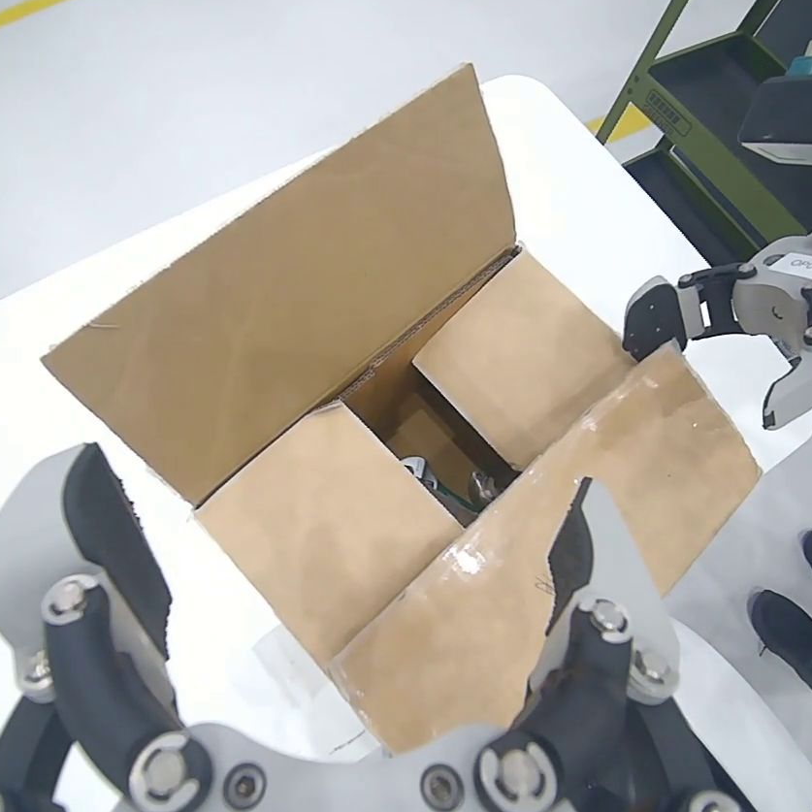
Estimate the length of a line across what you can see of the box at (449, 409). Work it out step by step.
Actual span ~ 30.8 cm
Opposite edges: (237, 565), (587, 310)
Span in pixels = sqrt((587 - 237)**2 + (565 - 310)**2) = 433 px
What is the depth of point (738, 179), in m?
0.77
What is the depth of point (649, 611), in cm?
8.8
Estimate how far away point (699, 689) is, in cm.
64.8
